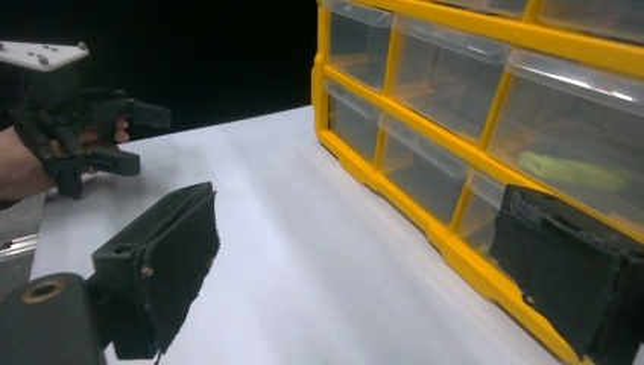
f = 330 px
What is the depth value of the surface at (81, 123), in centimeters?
About 32.8 centimeters.

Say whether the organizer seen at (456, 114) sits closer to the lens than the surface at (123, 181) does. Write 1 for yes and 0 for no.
1

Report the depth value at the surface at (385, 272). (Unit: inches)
About 12.5 inches.

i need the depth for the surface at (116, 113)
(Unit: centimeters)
About 36.3 centimeters.

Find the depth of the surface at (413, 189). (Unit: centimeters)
About 35.7 centimeters.

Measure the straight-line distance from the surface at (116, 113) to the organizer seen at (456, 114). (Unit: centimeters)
About 35.2 centimeters.

